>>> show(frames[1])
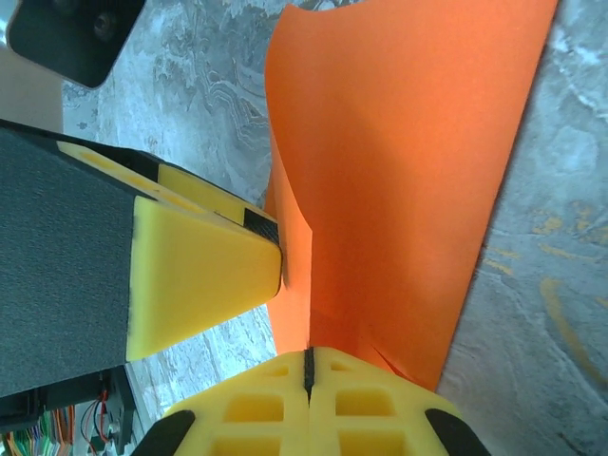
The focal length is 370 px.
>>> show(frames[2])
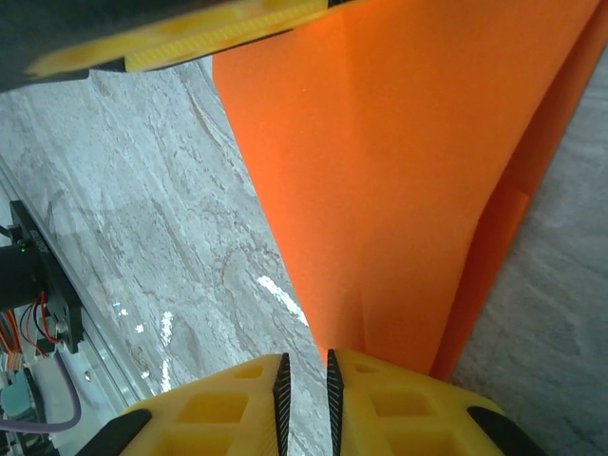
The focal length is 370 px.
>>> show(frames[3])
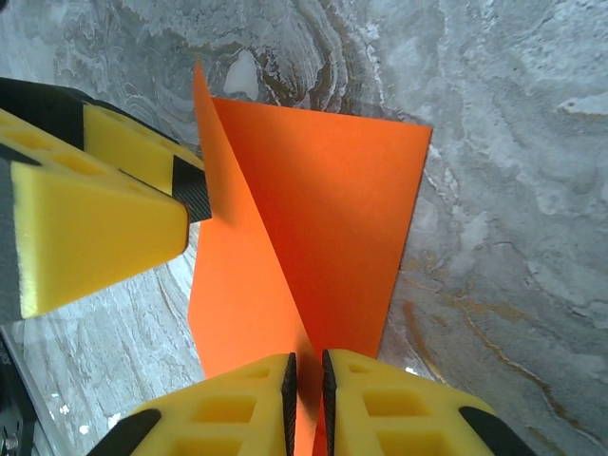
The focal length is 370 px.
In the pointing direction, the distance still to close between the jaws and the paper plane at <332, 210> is 3.8 cm.
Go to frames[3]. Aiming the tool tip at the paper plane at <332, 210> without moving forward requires 0.8 cm to the right and 2.8 cm up.
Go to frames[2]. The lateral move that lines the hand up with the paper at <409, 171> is 2.0 cm to the right.
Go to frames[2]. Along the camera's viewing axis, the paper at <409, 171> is 7.5 cm out.
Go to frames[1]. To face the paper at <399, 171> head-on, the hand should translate 2.4 cm to the right and 4.3 cm up.
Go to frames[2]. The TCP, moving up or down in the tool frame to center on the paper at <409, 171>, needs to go 5.0 cm up.
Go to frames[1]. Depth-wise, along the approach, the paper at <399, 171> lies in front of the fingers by 2.7 cm.
